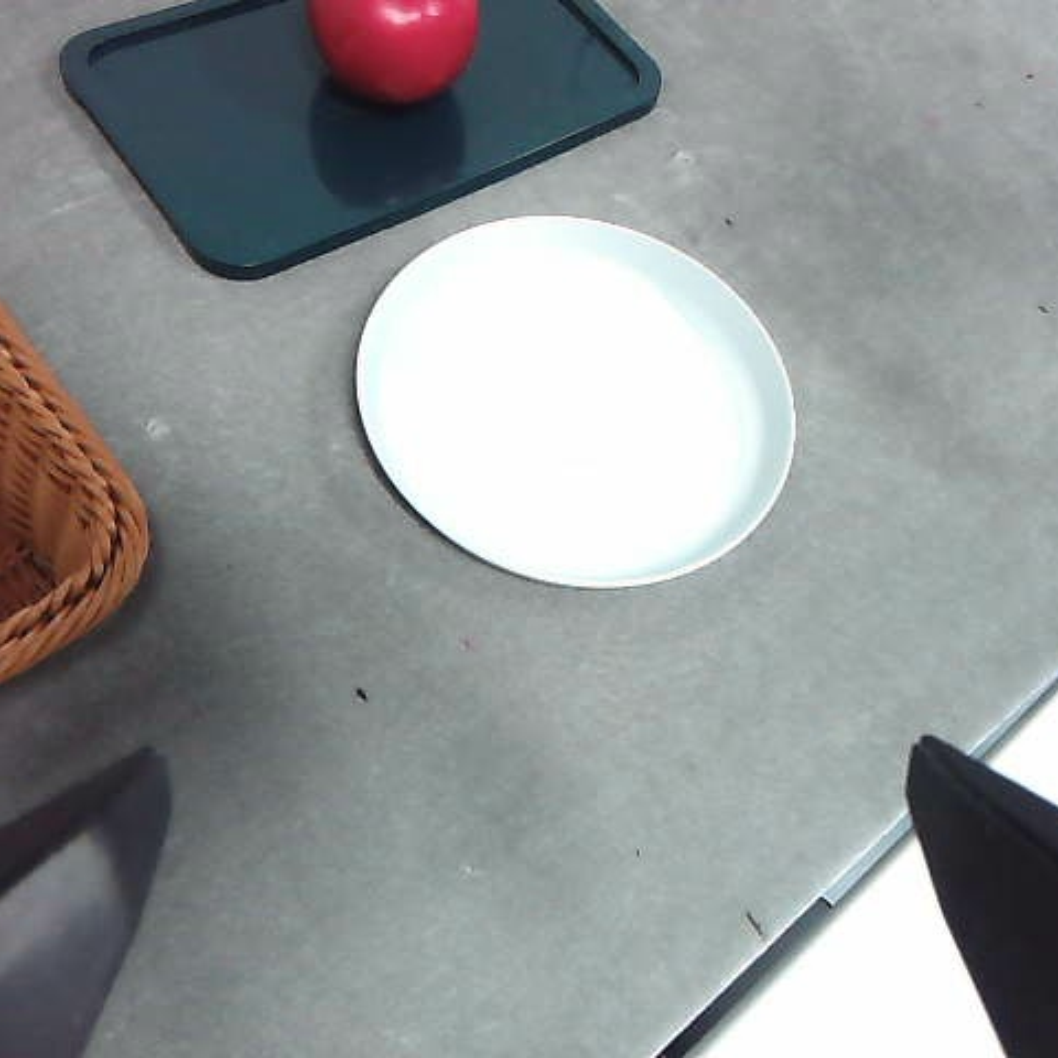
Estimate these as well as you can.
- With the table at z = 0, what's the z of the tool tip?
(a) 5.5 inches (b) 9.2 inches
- b
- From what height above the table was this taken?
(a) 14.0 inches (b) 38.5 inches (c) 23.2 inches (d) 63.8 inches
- a
